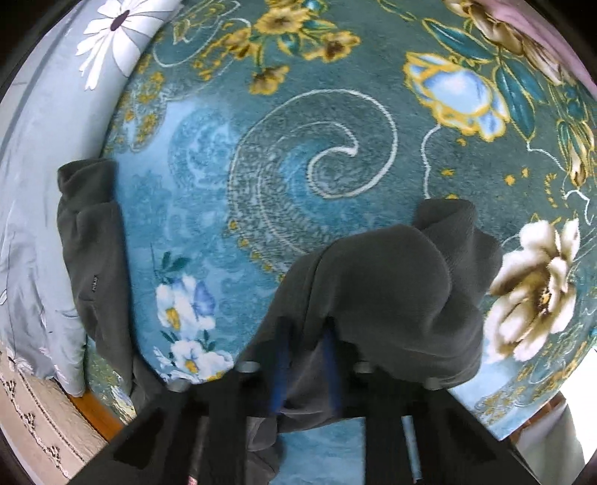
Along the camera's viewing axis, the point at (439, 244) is 12 cm out.
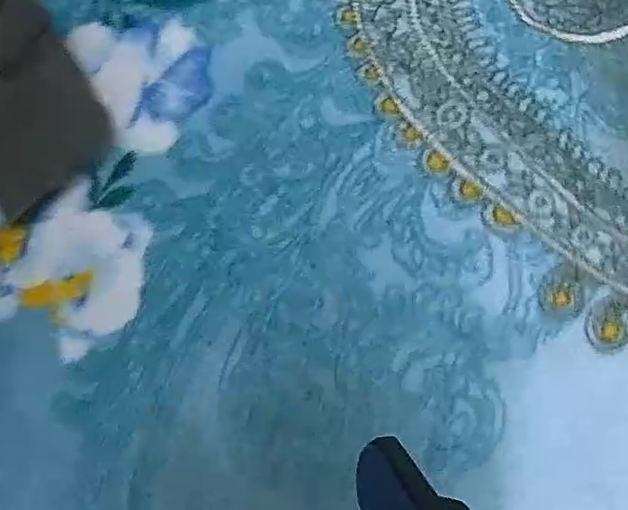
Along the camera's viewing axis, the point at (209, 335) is 22 cm out.
